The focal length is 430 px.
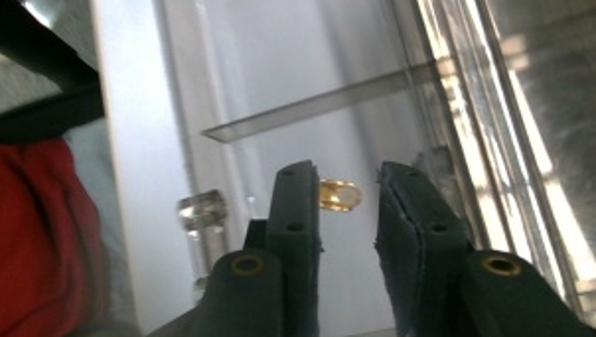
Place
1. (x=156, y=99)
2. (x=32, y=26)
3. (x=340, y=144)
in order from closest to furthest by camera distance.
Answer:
(x=340, y=144), (x=156, y=99), (x=32, y=26)

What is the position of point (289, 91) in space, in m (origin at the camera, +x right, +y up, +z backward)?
(-0.004, 0.039, -0.219)

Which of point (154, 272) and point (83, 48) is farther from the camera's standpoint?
point (83, 48)

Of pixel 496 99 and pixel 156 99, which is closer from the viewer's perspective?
pixel 496 99

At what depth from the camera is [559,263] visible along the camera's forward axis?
7.04 inches

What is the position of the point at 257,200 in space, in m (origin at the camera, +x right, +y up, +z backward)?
(-0.020, -0.016, -0.217)

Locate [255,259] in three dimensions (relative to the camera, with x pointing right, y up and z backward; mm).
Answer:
(-7, -16, -74)

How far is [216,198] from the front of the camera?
132 millimetres

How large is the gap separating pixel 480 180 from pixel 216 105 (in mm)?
137

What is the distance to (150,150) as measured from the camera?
0.768 feet

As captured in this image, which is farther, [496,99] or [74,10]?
[74,10]

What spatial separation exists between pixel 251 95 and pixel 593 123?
159mm

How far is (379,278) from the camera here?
0.650ft

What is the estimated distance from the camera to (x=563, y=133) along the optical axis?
184 mm

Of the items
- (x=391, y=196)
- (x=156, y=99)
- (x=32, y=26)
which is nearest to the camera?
(x=391, y=196)

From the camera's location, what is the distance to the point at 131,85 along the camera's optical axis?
0.242 metres

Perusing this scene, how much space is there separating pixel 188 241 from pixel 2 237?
7.21 inches

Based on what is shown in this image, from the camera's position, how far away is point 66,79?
0.521 m

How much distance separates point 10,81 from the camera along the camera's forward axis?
114.7 centimetres

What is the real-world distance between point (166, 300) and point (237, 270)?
170 mm

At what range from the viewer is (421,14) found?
0.207m

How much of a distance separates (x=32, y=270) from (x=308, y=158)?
0.232 metres

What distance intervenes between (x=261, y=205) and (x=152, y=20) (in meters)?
0.123
